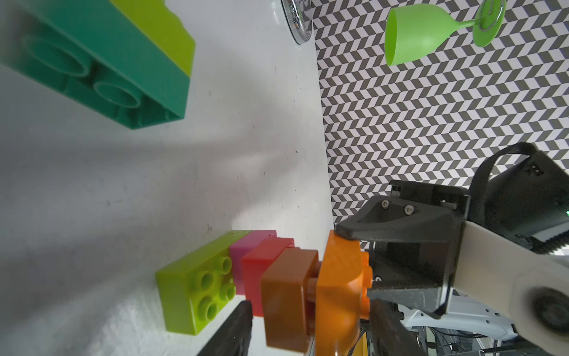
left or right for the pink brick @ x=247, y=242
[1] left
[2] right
[1]
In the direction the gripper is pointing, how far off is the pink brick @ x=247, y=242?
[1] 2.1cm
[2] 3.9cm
[2]
